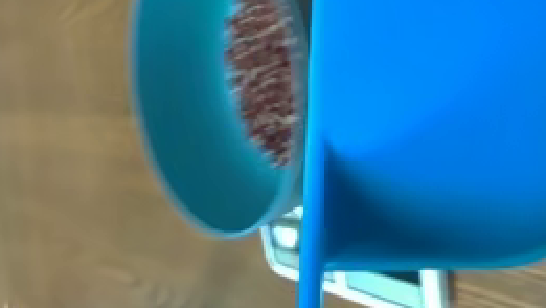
which is deeper pixel (124, 162) or pixel (28, 233)
Answer in a sentence.
=> Pixel (28, 233) is further.
Compute the depth of pixel (501, 57) in camera coordinates. Tell me briefly.
=> Approximately 96 mm.
Out of pixel (260, 112) and pixel (111, 145), which one is the farther away? Answer in a sentence.
=> I'd go with pixel (111, 145).
What's the range from the camera to pixel (42, 218)? Tell me briefly.
=> 934 mm, roughly.
Depth of pixel (55, 237) from the viewer? Tell me briefly.
=> Approximately 897 mm.
How far does pixel (55, 237) sit from pixel (124, 162)? Answer in a sentence.
=> It's about 257 mm.
